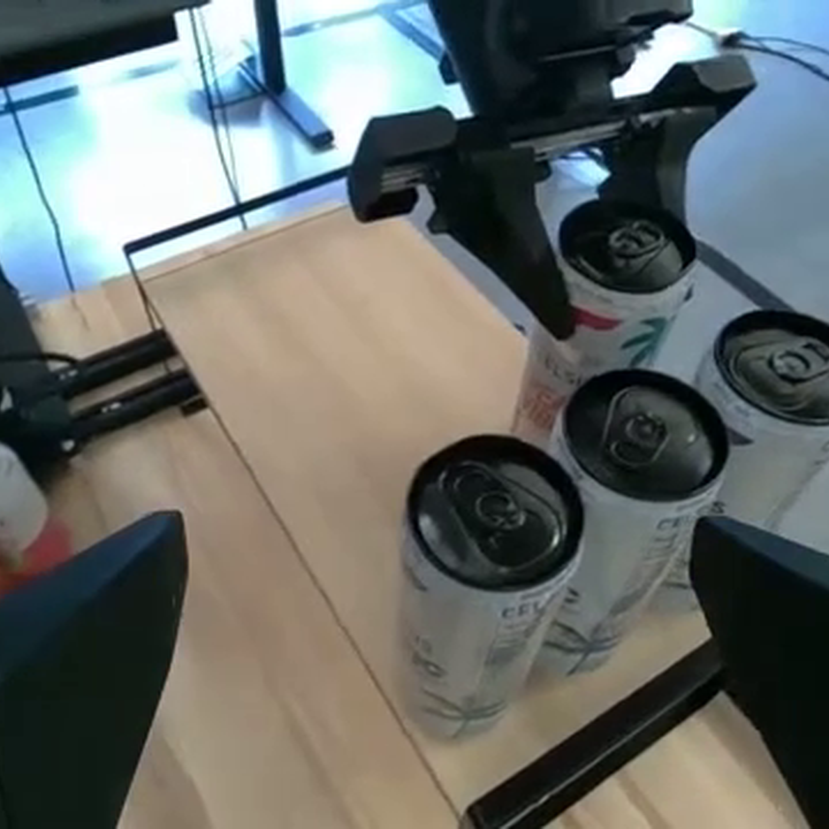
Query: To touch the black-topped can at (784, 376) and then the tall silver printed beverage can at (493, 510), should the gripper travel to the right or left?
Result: left
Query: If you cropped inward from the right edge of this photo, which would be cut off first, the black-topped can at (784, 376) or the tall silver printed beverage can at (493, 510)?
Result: the black-topped can
